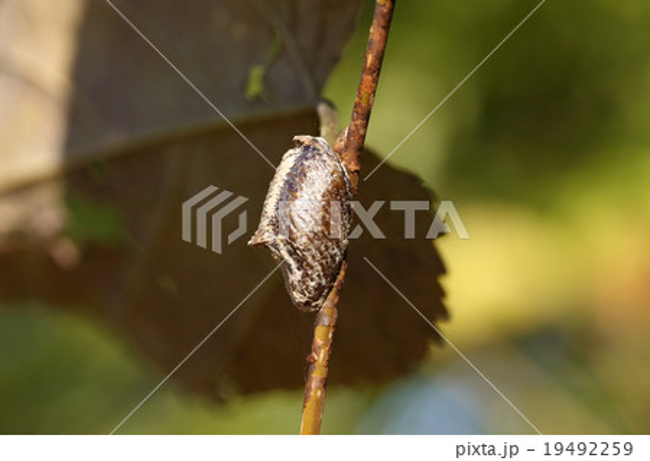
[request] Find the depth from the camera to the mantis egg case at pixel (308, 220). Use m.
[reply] I'd say 0.140 metres.
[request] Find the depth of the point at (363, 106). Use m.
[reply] I'd say 0.136 metres.
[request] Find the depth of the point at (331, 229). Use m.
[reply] I'd say 0.140 metres.
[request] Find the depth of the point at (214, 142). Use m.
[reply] I'd say 0.204 metres.
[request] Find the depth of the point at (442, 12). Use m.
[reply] I'd say 0.206 metres.
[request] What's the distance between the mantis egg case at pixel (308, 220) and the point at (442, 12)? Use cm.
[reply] I'd say 7.9 centimetres.
